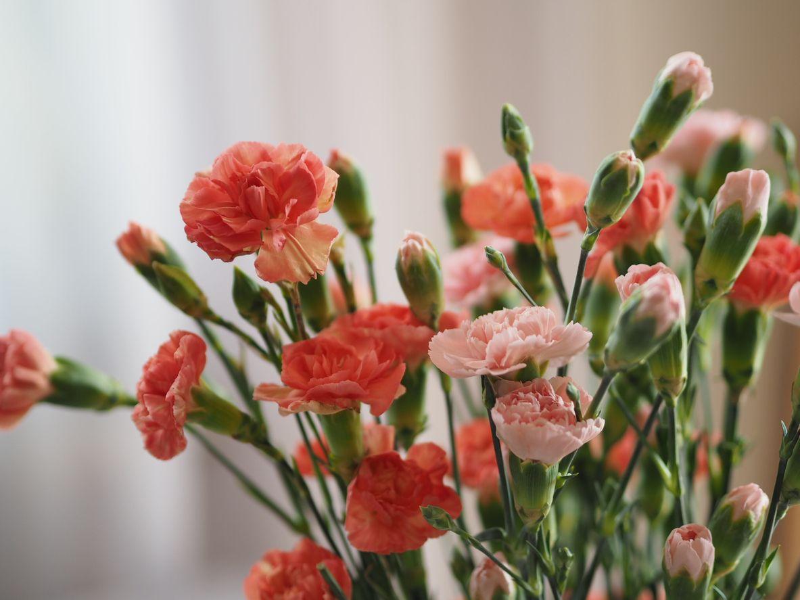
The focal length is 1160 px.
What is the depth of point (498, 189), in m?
0.376
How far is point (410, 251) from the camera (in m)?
0.340
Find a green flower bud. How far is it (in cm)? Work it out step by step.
Location: (731, 233)
Opposite edges: (702, 306), (755, 170)
Size in the image = √((755 − 702)² + (306 − 170)²) = 146 px
Physical size ≈ 4.0 cm
Depth = focal length × physical size ÷ size in the image = 1160 × 4.0 ÷ 146 = 31.8 cm
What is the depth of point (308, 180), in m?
0.301
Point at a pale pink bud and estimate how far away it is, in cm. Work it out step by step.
Location: (543, 420)
Opposite edges: (492, 416), (603, 425)
Size in the image = √((603 − 492)² + (425 − 416)²) = 111 px
Physical size ≈ 2.8 cm
Depth = focal length × physical size ÷ size in the image = 1160 × 2.8 ÷ 111 = 29.3 cm
